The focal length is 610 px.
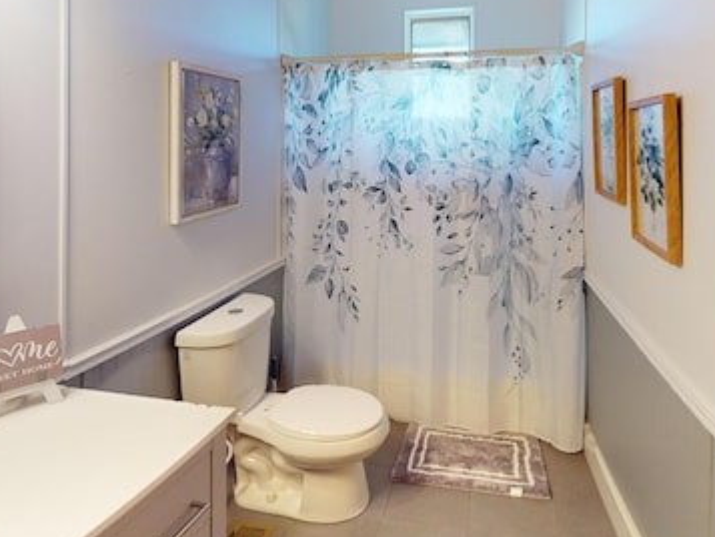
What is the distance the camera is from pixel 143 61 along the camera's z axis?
1906 millimetres

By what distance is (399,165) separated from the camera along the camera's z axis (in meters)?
2.92

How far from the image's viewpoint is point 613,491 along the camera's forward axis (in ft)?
7.30

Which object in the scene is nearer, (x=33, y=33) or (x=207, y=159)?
(x=33, y=33)

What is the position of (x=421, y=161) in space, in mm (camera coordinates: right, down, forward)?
(309, -510, 2887)

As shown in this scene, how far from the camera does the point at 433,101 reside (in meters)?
2.84

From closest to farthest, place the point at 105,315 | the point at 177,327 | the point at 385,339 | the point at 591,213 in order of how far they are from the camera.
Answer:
the point at 105,315, the point at 177,327, the point at 591,213, the point at 385,339

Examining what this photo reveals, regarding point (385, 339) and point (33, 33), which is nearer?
point (33, 33)

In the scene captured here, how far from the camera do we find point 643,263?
1761 mm

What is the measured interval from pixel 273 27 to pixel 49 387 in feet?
6.57

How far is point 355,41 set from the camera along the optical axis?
3.74 m

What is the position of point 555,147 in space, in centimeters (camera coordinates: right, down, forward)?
(90, -55, 270)

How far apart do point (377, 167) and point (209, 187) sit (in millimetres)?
927

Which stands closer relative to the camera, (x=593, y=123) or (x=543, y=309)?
(x=593, y=123)

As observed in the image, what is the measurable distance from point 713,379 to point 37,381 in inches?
57.8

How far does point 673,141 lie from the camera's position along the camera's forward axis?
142cm

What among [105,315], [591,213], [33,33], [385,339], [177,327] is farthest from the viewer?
[385,339]

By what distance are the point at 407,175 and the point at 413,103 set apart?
338 millimetres

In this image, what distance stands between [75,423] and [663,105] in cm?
151

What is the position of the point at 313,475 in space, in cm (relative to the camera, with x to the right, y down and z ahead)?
(-16, 78, 230)

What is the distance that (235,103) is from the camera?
247cm

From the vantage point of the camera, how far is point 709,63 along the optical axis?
1233 mm

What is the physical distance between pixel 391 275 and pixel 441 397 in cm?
66
